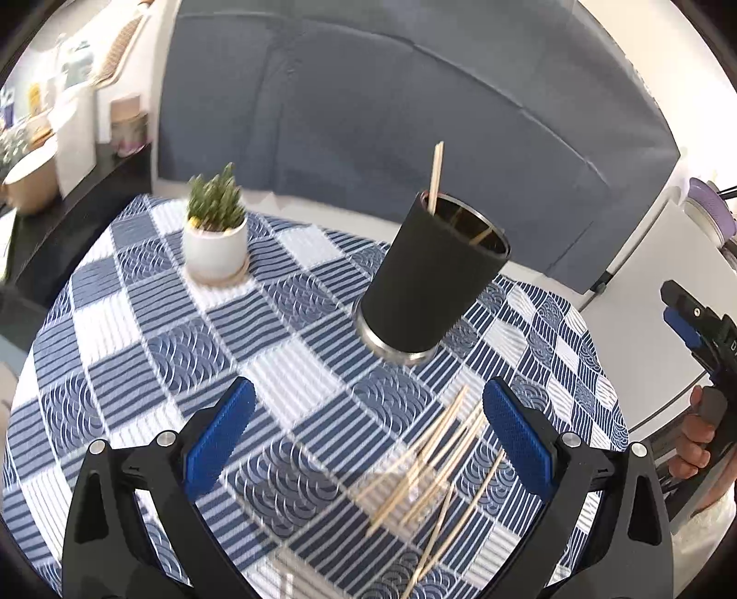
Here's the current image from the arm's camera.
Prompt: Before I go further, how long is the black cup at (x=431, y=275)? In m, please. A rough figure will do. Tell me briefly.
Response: 0.19m end to end.

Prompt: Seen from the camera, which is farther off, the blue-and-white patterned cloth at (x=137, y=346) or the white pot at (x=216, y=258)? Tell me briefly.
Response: the white pot

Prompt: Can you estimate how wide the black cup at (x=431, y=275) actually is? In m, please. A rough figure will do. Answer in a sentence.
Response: That'd be about 0.10m.

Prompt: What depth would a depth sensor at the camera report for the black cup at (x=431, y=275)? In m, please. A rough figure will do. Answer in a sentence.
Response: It's roughly 0.24m from the lens.

